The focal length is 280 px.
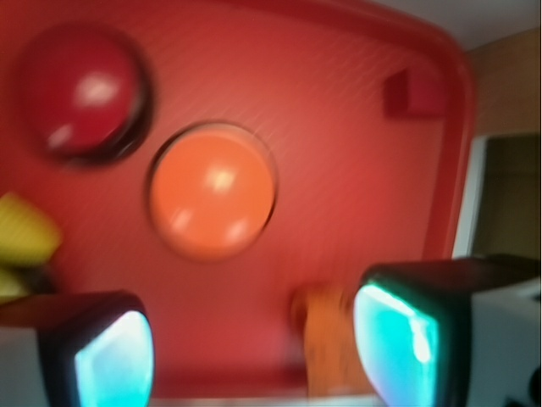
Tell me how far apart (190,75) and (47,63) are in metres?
0.083

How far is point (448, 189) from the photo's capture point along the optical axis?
0.228 meters

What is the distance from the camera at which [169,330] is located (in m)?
0.194

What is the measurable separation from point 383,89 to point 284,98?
8.3 cm

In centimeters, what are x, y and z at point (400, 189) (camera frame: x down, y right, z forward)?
(-1.5, 11.8, 22.7)

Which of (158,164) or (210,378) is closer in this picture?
(158,164)

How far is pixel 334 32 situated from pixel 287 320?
0.727 ft

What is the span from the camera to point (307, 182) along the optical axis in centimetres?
20.9

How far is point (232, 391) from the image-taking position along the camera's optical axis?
20.6cm

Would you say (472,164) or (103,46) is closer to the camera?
(103,46)

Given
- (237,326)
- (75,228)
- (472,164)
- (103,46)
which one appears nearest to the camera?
(103,46)

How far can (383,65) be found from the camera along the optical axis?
0.703 ft

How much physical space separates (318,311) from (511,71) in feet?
0.742

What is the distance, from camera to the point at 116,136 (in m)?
0.154

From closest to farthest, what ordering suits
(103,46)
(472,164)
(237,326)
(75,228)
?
(103,46) < (75,228) < (237,326) < (472,164)

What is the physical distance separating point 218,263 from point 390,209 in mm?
145

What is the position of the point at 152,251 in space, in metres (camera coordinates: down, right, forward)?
(0.030, -0.071, 0.188)

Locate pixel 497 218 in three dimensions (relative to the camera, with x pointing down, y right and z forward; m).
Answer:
(0.010, 0.228, 0.248)

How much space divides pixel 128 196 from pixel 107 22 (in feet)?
0.376

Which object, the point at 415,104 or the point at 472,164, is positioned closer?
the point at 415,104

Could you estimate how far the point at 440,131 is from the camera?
231 mm

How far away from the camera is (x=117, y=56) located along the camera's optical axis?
0.144m

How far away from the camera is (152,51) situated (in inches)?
7.02
